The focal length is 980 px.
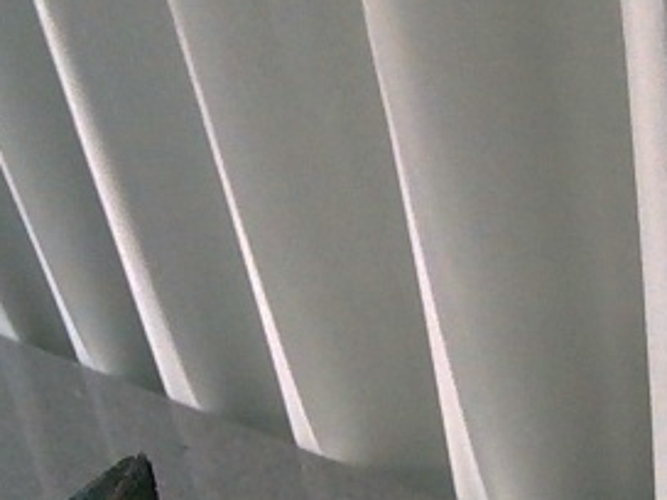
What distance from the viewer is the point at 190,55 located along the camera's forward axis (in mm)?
573

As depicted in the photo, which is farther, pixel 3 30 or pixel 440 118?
pixel 3 30

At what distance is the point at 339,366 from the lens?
2.169 ft

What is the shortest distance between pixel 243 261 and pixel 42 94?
7.75 inches

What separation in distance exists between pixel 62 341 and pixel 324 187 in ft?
1.410

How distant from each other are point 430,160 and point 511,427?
0.170 m

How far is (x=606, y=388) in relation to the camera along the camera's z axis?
536mm

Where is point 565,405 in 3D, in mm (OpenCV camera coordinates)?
(132, 89, 545)

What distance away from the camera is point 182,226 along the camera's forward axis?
2.345ft

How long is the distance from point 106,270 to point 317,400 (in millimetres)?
235

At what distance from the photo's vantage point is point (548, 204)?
0.496m

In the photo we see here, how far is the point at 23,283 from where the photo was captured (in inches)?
36.61

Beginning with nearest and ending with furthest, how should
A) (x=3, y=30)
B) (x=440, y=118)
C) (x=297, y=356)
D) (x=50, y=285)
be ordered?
(x=440, y=118)
(x=297, y=356)
(x=3, y=30)
(x=50, y=285)

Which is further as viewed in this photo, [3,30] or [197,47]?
[3,30]

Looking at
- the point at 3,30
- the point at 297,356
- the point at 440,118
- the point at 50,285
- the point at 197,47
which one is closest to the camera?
the point at 440,118

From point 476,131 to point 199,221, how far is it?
27.9 cm

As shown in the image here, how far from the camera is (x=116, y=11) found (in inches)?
25.36

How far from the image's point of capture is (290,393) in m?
0.702

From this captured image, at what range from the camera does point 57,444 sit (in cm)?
78.9

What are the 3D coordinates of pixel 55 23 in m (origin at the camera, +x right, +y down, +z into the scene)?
(-0.176, -0.145, 0.653)

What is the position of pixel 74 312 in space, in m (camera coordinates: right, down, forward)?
(-0.214, 0.053, 0.851)

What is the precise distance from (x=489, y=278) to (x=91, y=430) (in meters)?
0.406

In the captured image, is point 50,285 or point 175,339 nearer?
point 175,339
